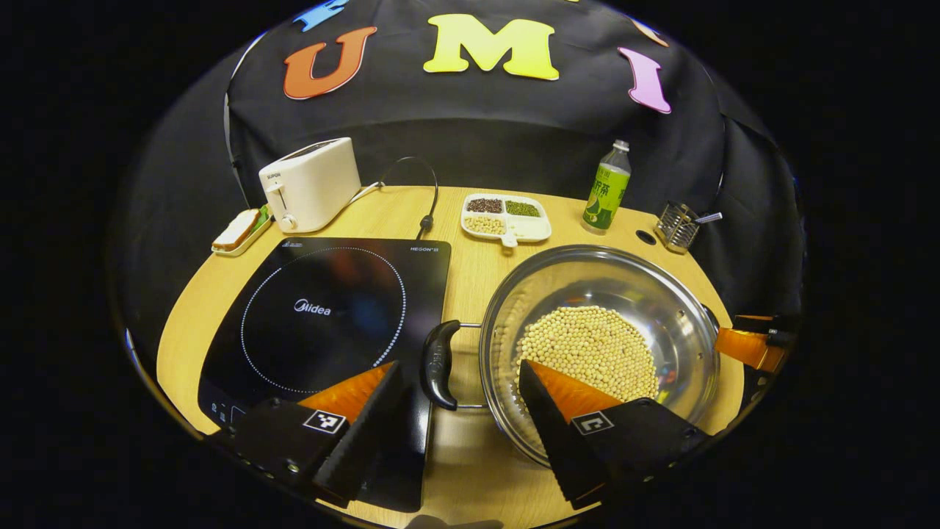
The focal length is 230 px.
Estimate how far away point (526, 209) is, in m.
0.417
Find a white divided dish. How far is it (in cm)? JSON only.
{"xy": [507, 218], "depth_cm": 38.3}
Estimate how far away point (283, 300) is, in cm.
18.6
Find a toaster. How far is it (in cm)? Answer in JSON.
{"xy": [312, 184], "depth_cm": 29.4}
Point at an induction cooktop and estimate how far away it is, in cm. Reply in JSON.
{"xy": [323, 317], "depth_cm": 18.0}
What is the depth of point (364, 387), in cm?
10.6
